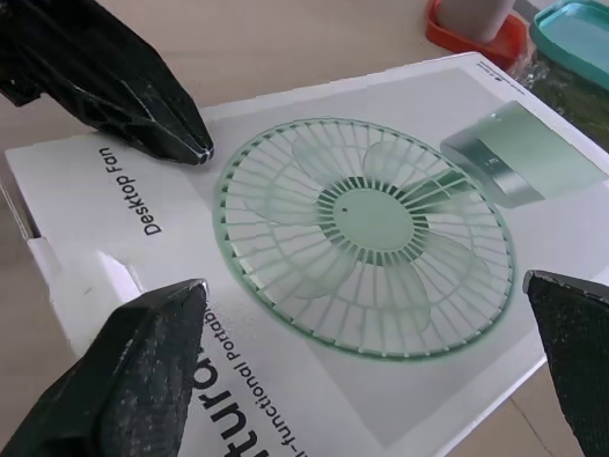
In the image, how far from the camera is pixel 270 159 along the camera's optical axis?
162 mm

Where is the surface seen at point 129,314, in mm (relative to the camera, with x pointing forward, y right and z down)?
(76, -29, 14)

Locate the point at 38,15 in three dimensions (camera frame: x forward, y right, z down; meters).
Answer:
(0.148, -0.081, -0.065)

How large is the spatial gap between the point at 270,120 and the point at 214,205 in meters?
0.047

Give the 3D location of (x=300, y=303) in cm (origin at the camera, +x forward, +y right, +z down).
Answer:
(12.7, -0.1, 2.1)

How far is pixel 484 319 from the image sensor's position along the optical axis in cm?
13.7

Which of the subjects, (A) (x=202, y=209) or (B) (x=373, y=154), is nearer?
(A) (x=202, y=209)

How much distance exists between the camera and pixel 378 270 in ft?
0.458

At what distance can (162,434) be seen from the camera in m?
0.073

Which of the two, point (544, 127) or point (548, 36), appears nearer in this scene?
point (544, 127)

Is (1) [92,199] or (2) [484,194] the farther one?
(2) [484,194]

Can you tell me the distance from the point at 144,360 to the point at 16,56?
0.125 m

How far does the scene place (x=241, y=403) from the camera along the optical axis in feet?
0.345

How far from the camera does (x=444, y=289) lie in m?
0.141

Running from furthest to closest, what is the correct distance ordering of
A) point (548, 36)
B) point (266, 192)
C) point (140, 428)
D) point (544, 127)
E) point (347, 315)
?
point (548, 36)
point (544, 127)
point (266, 192)
point (347, 315)
point (140, 428)

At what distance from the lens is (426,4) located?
0.425 m

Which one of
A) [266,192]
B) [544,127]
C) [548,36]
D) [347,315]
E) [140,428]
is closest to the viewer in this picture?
[140,428]

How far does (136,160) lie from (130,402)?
105 millimetres

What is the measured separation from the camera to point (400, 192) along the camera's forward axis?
6.23 inches

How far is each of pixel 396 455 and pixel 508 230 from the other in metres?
0.094

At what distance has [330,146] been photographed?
0.169 metres

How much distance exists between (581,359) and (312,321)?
67 mm

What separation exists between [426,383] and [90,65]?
138 mm
